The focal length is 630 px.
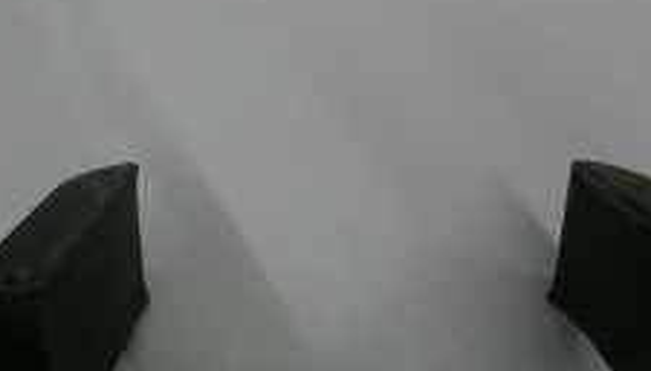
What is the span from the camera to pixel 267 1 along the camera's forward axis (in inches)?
5.31

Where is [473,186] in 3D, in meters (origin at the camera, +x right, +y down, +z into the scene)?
(0.026, 0.000, 0.115)

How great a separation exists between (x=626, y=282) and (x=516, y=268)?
31 millimetres

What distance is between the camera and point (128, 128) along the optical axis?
12.0 cm

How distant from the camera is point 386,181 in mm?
115

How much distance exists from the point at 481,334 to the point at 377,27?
6.6 centimetres

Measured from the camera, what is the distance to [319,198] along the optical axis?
0.372 feet

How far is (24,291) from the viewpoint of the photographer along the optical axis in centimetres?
6.0

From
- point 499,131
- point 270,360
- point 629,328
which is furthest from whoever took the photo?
point 499,131

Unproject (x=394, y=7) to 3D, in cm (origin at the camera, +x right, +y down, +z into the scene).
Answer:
(1.5, -3.8, 13.5)

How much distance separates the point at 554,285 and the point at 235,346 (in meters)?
0.05

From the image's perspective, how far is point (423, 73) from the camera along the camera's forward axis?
12.7cm

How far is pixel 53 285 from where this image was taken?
0.209 feet

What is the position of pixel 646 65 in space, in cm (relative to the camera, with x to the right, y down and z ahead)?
(6.5, -2.4, 12.8)

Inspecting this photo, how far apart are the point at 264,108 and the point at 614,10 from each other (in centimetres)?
7.8

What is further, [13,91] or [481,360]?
[13,91]

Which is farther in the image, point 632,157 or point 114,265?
point 632,157

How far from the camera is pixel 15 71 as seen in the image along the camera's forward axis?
12.6cm

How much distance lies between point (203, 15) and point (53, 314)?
0.09m

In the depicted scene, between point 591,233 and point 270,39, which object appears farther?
point 270,39

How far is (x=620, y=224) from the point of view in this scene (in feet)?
0.25

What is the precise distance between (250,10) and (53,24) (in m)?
0.04

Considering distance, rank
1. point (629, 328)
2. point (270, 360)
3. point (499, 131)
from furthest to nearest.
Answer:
point (499, 131) > point (270, 360) > point (629, 328)
